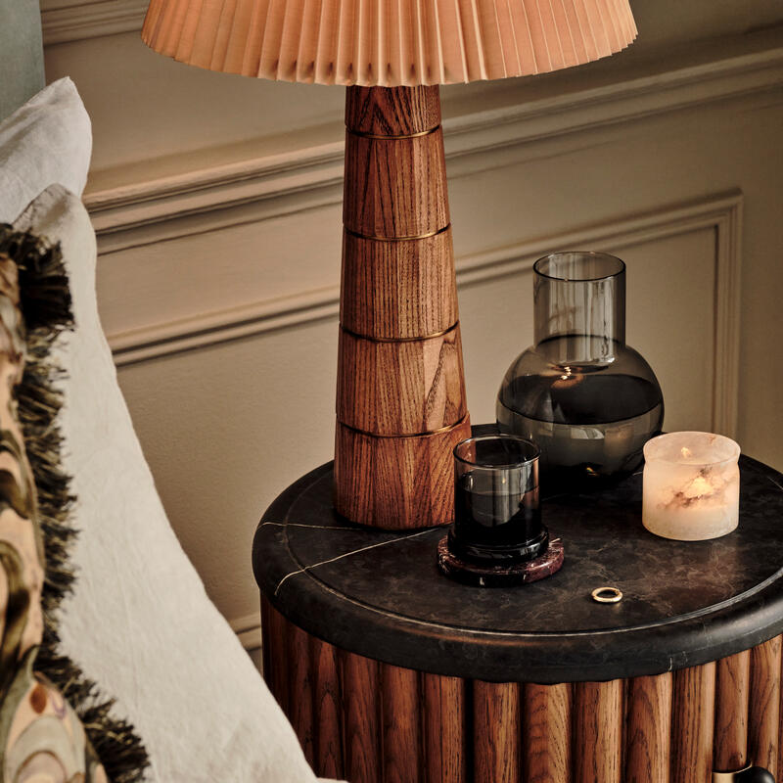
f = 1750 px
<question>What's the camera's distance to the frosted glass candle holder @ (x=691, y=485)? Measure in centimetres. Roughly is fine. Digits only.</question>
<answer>140</answer>
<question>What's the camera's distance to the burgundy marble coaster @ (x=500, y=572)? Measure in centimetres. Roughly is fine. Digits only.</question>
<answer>136</answer>
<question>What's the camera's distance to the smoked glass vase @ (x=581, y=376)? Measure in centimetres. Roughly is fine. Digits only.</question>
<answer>150</answer>
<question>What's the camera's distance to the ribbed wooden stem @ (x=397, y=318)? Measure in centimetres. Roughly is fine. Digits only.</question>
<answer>139</answer>
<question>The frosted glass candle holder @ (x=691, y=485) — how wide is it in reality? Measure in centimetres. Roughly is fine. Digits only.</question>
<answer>8</answer>
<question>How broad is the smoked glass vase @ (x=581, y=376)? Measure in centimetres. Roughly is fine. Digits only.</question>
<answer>13</answer>
